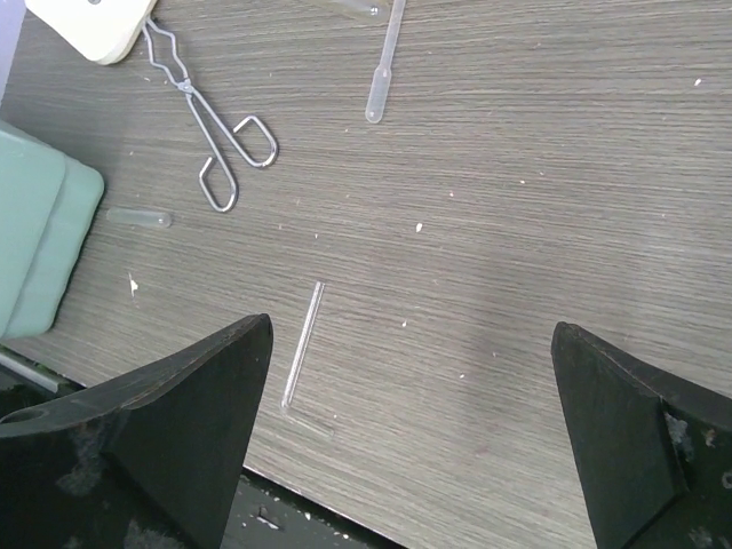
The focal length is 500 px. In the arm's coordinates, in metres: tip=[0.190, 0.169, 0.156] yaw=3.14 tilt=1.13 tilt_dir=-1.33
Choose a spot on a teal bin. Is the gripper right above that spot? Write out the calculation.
Teal bin: pixel (16, 197)
Going straight down, the gripper lands at: (529, 349)
Offset right in the image ≈ -0.391 m
Offset up in the image ≈ 0.124 m
Image right, in the arm's axes = (cos(yaw), sin(yaw)) = (cos(3.14), sin(3.14)) = (-1.000, 0.002)
Image up, in the arm's axes = (-sin(yaw), cos(yaw)) = (-0.002, -1.000)
Move = offset right · image right + offset up · image up = -0.391 · (-1.000, 0.002) + 0.124 · (-0.002, -1.000) = (0.391, -0.125) m
Target = tip + move = (0.190, 0.169) + (0.391, -0.125) = (0.581, 0.044) m
Length of the move = √(0.391² + (-0.125)²) = 0.410 m
Lined up (within 0.02 m)? 0.410 ≥ 0.02, so no
